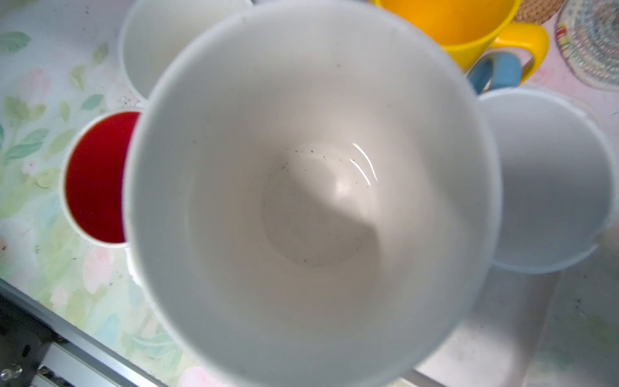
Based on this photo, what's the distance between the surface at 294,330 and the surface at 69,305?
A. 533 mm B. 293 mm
B
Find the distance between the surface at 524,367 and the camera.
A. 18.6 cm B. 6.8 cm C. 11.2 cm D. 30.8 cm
A
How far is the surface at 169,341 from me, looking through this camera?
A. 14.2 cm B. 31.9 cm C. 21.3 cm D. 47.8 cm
C
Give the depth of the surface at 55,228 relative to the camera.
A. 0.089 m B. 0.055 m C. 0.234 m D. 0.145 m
C
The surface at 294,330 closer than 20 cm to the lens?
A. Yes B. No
A
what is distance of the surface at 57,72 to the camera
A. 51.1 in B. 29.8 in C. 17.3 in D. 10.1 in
D
